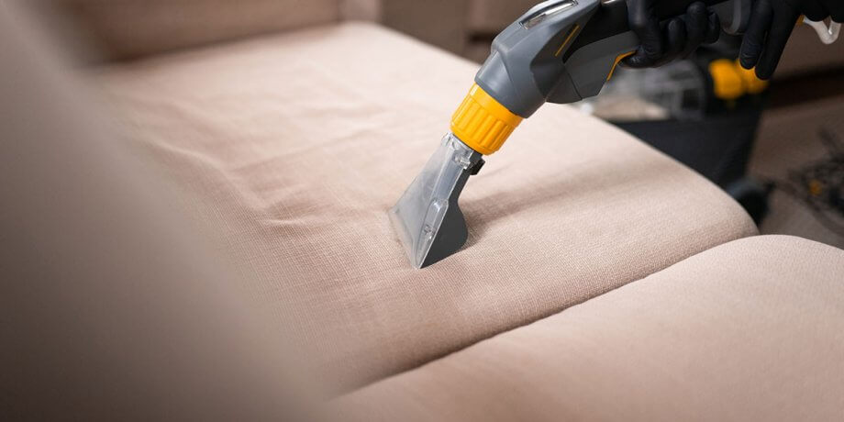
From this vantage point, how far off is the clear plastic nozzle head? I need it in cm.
Around 81.6 centimeters
